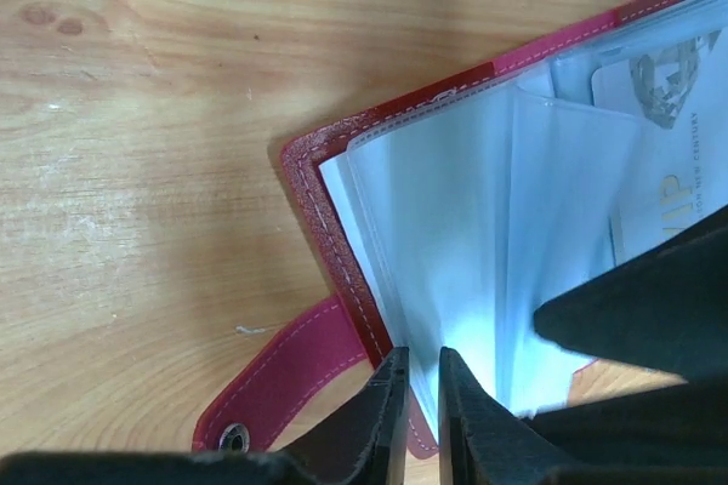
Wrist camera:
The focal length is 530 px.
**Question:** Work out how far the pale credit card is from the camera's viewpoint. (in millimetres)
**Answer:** 147

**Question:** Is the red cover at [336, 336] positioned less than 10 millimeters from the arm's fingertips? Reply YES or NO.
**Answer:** NO

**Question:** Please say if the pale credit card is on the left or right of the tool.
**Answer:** right

